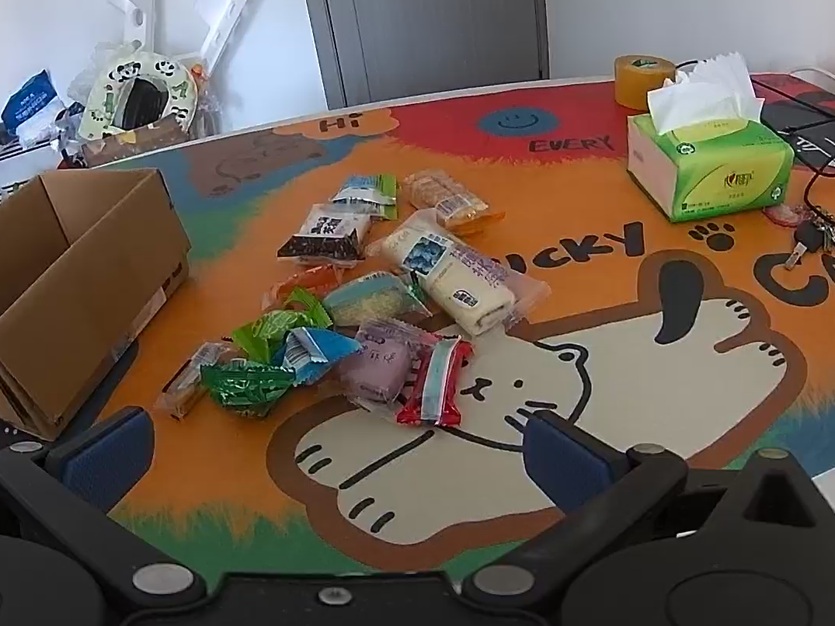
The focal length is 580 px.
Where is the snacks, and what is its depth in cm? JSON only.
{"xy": [365, 305], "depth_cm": 37.1}
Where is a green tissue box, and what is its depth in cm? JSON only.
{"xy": [707, 165], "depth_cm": 37.9}
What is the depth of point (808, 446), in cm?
23.2
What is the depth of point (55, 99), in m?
2.028
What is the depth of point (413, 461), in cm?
29.5
